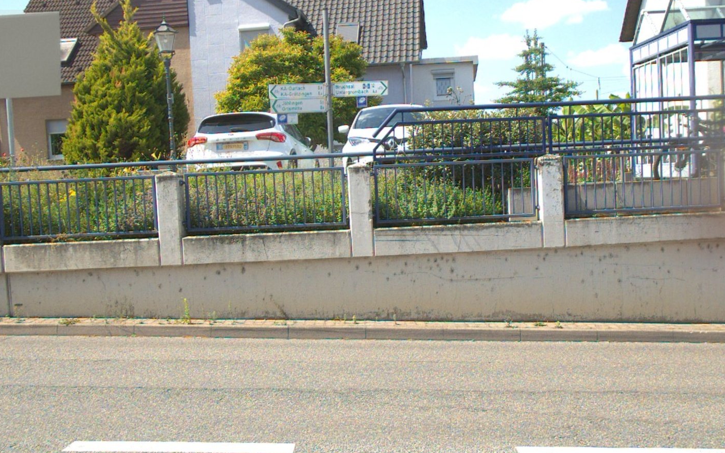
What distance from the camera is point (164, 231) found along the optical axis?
11103 mm

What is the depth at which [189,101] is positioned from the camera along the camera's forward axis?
3166cm

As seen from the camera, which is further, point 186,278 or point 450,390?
point 186,278

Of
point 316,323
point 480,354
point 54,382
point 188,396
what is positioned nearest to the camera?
point 188,396

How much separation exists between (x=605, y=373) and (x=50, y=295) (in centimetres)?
728

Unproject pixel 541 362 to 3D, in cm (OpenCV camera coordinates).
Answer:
(194, 141, 901)

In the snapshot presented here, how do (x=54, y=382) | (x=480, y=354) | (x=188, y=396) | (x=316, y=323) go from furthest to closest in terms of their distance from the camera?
(x=316, y=323), (x=480, y=354), (x=54, y=382), (x=188, y=396)

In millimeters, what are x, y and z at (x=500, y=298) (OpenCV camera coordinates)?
(1855, 931, 11180)

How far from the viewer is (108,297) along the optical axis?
11.3 meters

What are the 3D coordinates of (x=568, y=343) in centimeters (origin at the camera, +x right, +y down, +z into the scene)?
(260, 141, 1049)

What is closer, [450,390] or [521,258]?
[450,390]

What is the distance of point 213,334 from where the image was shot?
10737 millimetres

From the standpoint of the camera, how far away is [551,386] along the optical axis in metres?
7.78

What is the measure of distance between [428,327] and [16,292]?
18.3 ft

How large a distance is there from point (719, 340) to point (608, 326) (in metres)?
1.41

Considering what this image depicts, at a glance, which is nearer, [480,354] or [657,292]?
[480,354]

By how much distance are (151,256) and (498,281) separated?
4.65 meters

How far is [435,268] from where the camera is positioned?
1115 cm

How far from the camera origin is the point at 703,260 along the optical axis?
442 inches

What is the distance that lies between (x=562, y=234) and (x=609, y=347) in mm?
1686

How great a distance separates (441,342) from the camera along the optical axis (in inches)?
412

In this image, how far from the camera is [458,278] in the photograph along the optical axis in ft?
36.7

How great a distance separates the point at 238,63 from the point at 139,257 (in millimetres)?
16646
